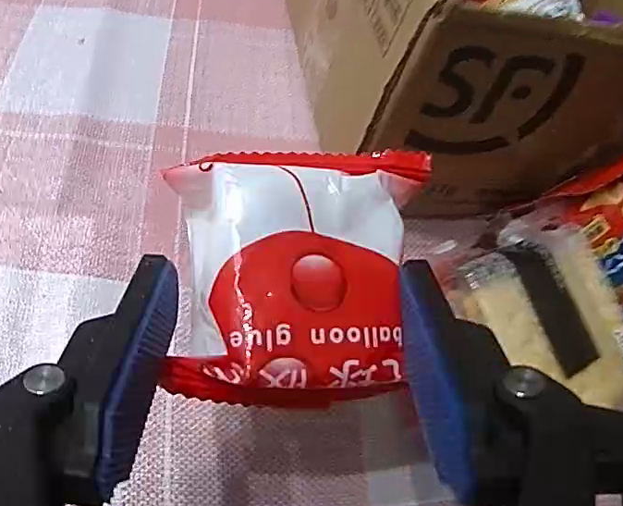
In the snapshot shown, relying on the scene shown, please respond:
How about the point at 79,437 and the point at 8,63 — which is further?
the point at 8,63

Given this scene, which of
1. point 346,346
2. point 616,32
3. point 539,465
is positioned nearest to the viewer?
point 539,465

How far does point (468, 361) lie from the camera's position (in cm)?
9.0

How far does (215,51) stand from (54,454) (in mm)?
272

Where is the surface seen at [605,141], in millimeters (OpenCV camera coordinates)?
(140, -46, 241)

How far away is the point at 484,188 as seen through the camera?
0.853 feet

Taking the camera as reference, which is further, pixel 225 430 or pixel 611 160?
pixel 611 160

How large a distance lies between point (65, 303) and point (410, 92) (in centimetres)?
15.3

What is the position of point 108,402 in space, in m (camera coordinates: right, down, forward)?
(-0.029, 0.023, 0.079)

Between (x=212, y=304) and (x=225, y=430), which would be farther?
(x=225, y=430)

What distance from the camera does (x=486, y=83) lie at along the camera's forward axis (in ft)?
0.646

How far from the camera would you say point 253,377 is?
117 millimetres

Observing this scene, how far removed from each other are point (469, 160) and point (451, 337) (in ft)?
0.519

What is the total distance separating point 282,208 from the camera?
0.132m

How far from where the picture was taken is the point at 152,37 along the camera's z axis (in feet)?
0.976

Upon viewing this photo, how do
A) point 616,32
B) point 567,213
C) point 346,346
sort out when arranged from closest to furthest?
point 346,346 < point 616,32 < point 567,213

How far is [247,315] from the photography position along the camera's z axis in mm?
120

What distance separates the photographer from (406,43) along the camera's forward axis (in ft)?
0.604

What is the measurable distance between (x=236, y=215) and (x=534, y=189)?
190 millimetres

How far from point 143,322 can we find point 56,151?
0.179 meters

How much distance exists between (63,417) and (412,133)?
174 mm

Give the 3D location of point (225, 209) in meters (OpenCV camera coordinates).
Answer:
(-0.020, -0.010, 0.131)

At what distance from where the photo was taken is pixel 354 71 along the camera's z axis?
23.0 cm
